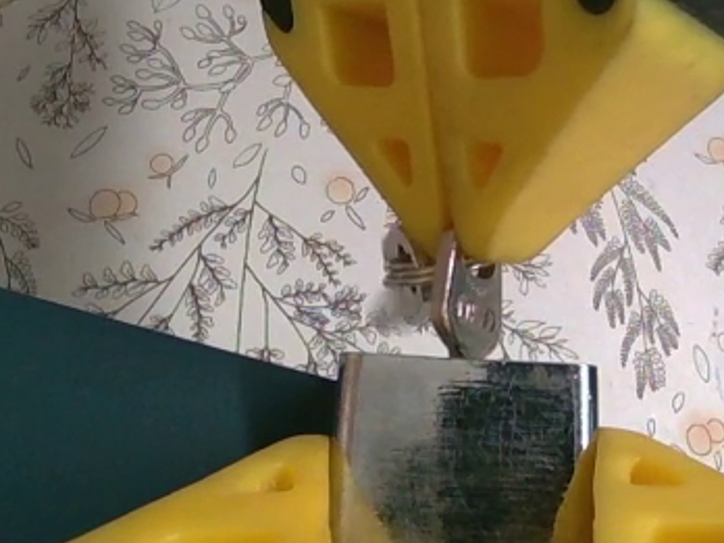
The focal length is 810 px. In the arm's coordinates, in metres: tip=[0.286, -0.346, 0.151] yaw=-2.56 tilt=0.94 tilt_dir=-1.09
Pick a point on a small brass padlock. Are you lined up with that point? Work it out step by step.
Small brass padlock: pixel (458, 485)
Spot straight below the gripper: (459, 480)
Gap right in the picture ≈ -0.001 m
Gap up in the picture ≈ -0.002 m
Picture right, in the arm's axes = (cos(yaw), sin(yaw)) = (cos(-2.56), sin(-2.56)) = (-0.836, -0.549)
Picture up, in the arm's axes = (-sin(yaw), cos(yaw)) = (0.549, -0.836)
Move = gap right * picture right + gap up * picture up = -0.001 * (-0.836, -0.549) + (-0.002) * (0.549, -0.836) = (0.000, 0.002) m
New position = tip + move = (0.286, -0.346) + (0.000, 0.002) = (0.286, -0.344) m
Distance to move = sqrt(0.000^2 + 0.002^2) = 0.002 m
Lined up (within 0.02 m)? 0.002 < 0.02, so yes
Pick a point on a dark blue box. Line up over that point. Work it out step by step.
Dark blue box: pixel (21, 454)
Spot straight below the gripper: (459, 480)
Gap right in the picture ≈ -0.052 m
Gap up in the picture ≈ 0.003 m
Picture right, in the arm's axes = (cos(yaw), sin(yaw)) = (cos(-2.56), sin(-2.56)) = (-0.836, -0.549)
Picture up, in the arm's axes = (-sin(yaw), cos(yaw)) = (0.549, -0.836)
Move = gap right * picture right + gap up * picture up = -0.052 * (-0.836, -0.549) + 0.003 * (0.549, -0.836) = (0.045, 0.026) m
New position = tip + move = (0.286, -0.346) + (0.045, 0.026) = (0.331, -0.320) m
Distance to move = sqrt(0.045^2 + 0.026^2) = 0.052 m
Lined up before the move (within 0.02 m)? 0.052 >= 0.02, so no
